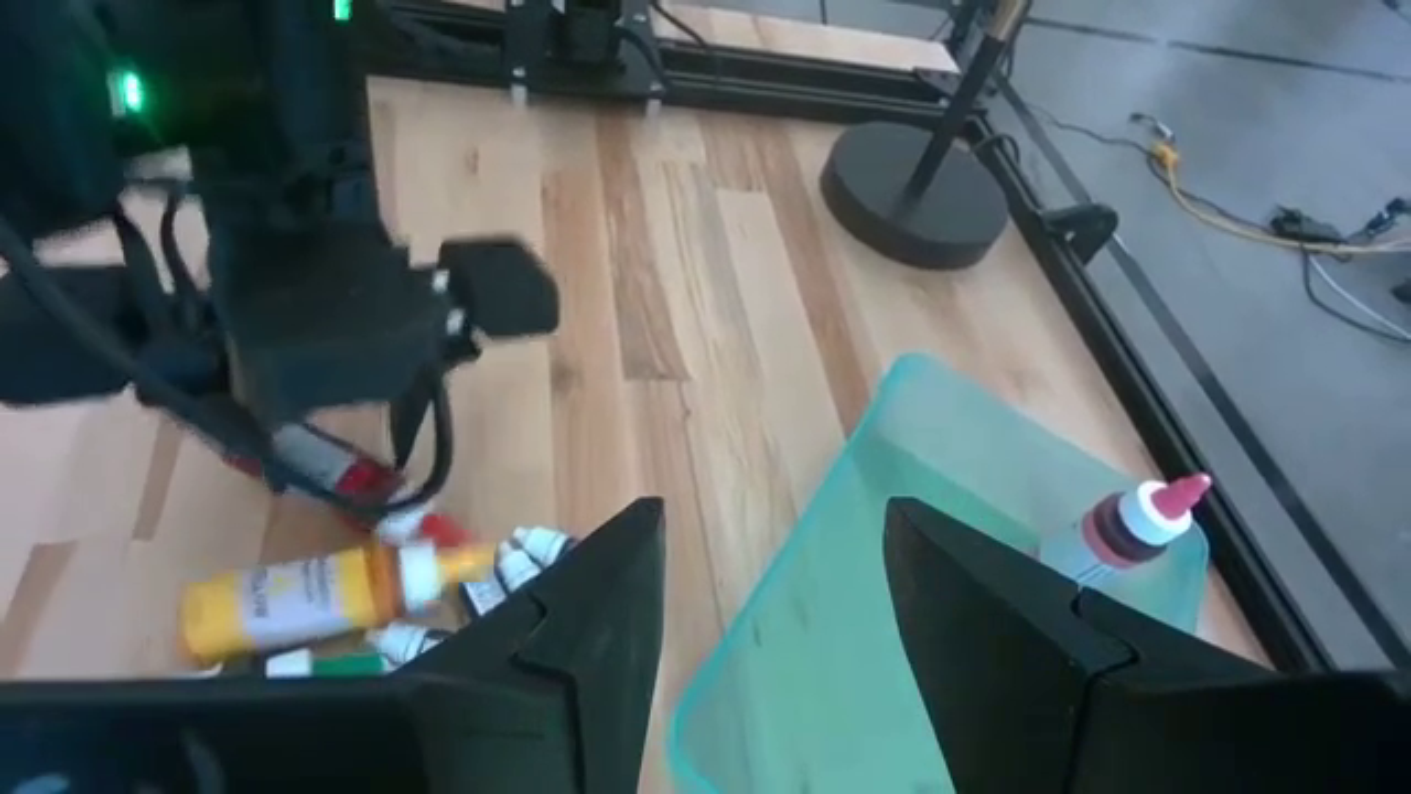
### Range to the bottle seen at column 272, row 607? Tell me briefly.
The depth of the bottle seen at column 272, row 607 is 281mm.

### To pick up the bottle seen at column 272, row 607, how wide is it across? Tell me briefly.
The bottle seen at column 272, row 607 is approximately 31mm in width.

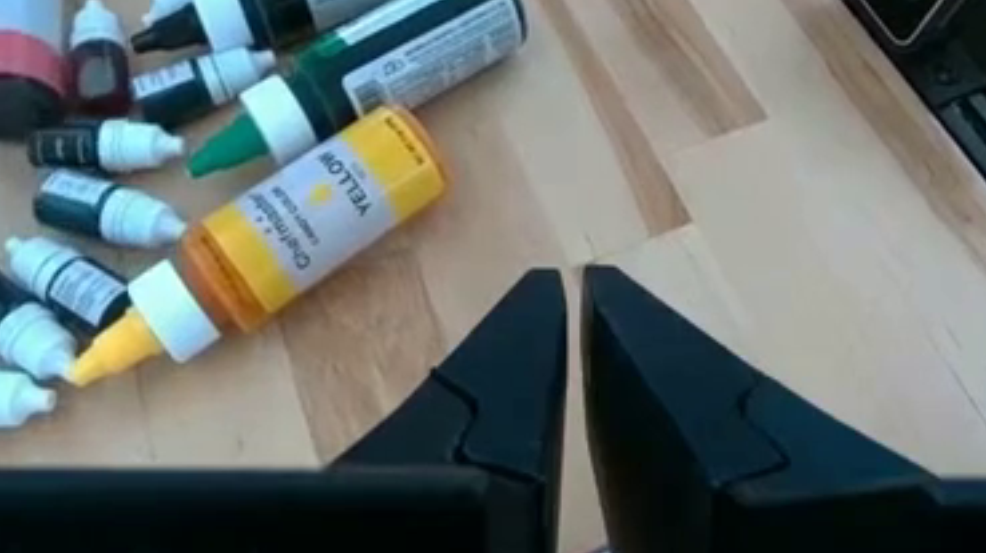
### Range to the red bottle seen at column 97, row 33? Tell me briefly.
The depth of the red bottle seen at column 97, row 33 is 302mm.

### To pick up the yellow bottle seen at column 346, row 193, how wide is it across? Tell me briefly.
The yellow bottle seen at column 346, row 193 is approximately 33mm in width.

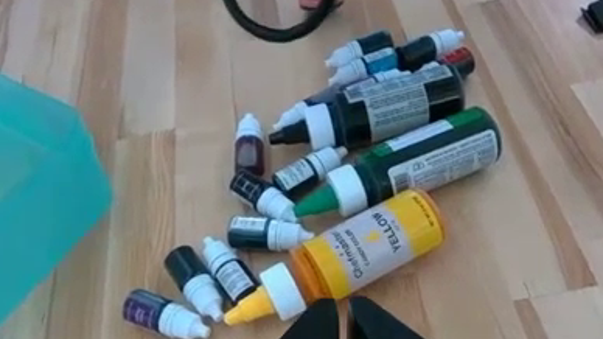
### Range to the yellow bottle seen at column 338, row 262? Tell me briefly.
The depth of the yellow bottle seen at column 338, row 262 is 247mm.

### To pick up the green bottle seen at column 425, row 159, how wide is it across? Tell me briefly.
The green bottle seen at column 425, row 159 is approximately 28mm in width.

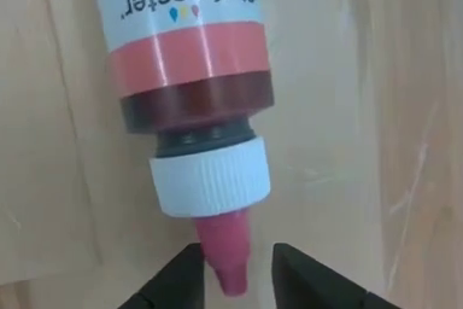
### Range to the white cap seen at column 212, row 182? Tell me briefly.
The depth of the white cap seen at column 212, row 182 is 85mm.

### To pick up the white cap seen at column 212, row 182, how wide is it across? Tell me briefly.
The white cap seen at column 212, row 182 is approximately 14mm in width.

